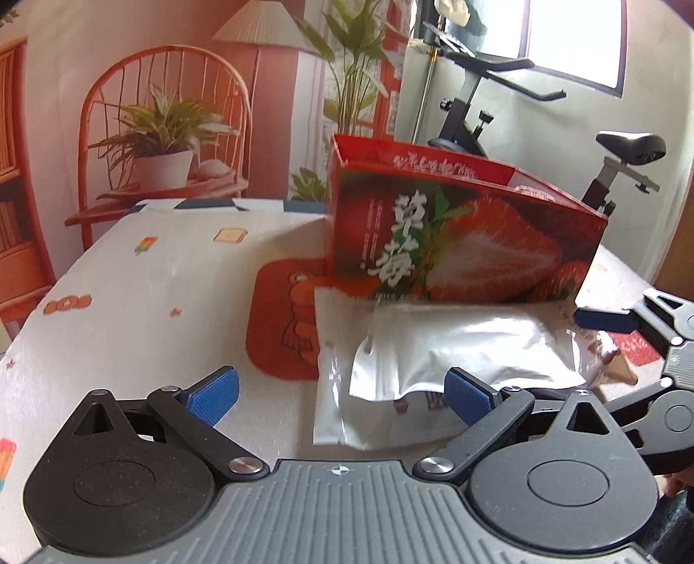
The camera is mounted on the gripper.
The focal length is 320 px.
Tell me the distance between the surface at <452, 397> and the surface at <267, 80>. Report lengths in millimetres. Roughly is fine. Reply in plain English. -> The surface at <452, 397> and the surface at <267, 80> sit about 787 mm from each other.
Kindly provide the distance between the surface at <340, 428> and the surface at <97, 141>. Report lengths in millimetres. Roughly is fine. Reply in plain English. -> Straight-line distance, the surface at <340, 428> to the surface at <97, 141>: 703 mm.
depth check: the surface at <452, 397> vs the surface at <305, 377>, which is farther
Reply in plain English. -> Of the surface at <452, 397> and the surface at <305, 377>, the more distant from the viewpoint is the surface at <305, 377>.
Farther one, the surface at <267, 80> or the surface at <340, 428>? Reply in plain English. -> Of the surface at <267, 80> and the surface at <340, 428>, the more remote from the camera is the surface at <267, 80>.
